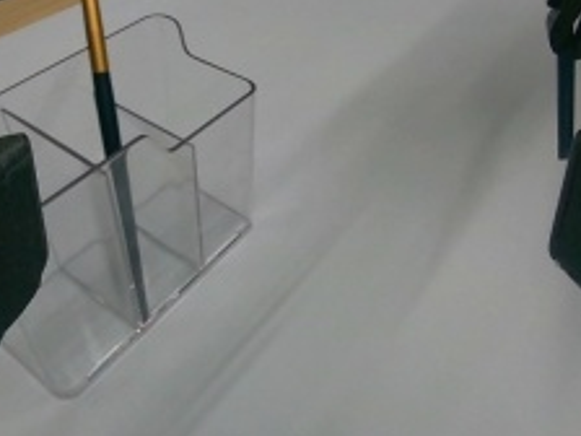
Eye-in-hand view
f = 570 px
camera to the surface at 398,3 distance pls ~48.8 centimetres
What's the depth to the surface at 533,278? ~28.6 centimetres
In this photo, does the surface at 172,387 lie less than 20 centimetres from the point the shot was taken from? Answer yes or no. no
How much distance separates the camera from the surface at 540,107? ~38.9 centimetres
